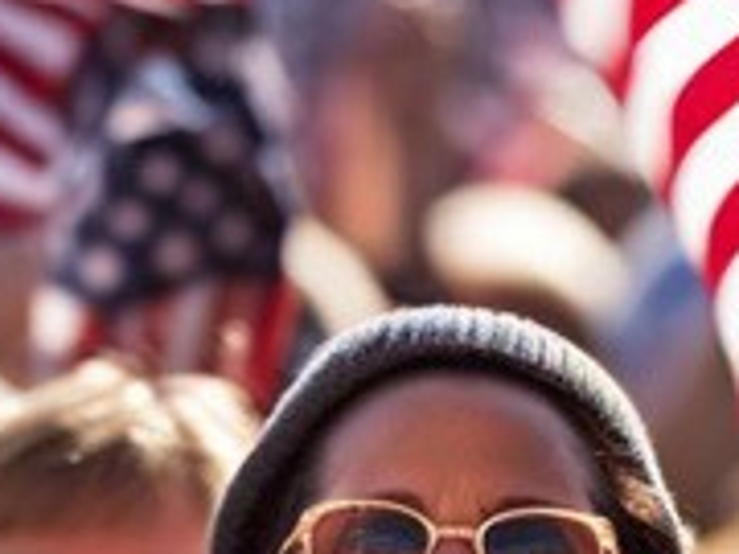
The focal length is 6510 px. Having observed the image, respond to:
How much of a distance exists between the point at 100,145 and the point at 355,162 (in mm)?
3430

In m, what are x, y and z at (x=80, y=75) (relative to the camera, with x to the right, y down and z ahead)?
(-0.43, -0.30, 9.60)

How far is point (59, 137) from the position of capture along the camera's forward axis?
9564 mm

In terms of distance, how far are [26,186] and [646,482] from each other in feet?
13.3

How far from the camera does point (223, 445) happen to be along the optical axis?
6.79 meters

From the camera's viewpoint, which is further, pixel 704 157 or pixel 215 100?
pixel 215 100

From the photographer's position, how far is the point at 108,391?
22.4 ft

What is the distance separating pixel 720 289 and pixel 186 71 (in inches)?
126

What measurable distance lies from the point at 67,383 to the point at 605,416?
152 cm

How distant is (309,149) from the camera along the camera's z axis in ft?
45.1

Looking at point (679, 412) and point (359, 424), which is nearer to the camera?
point (359, 424)

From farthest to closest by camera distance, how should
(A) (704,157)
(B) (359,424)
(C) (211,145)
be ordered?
(C) (211,145) → (A) (704,157) → (B) (359,424)

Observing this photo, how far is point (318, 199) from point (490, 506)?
7958 millimetres

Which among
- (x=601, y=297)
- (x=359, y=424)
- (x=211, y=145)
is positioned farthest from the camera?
(x=601, y=297)

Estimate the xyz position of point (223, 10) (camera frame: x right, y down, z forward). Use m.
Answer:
(-0.22, -0.39, 9.61)

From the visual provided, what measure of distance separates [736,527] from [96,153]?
116 centimetres

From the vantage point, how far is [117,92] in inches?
381

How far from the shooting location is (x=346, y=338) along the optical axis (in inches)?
220

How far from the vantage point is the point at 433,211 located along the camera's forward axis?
12560mm

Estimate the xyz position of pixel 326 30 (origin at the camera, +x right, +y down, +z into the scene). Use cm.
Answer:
(-9, -54, 1434)

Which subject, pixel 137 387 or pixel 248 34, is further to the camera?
pixel 248 34

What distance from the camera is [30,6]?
9333 mm

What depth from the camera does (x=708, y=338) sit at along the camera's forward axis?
9965 mm
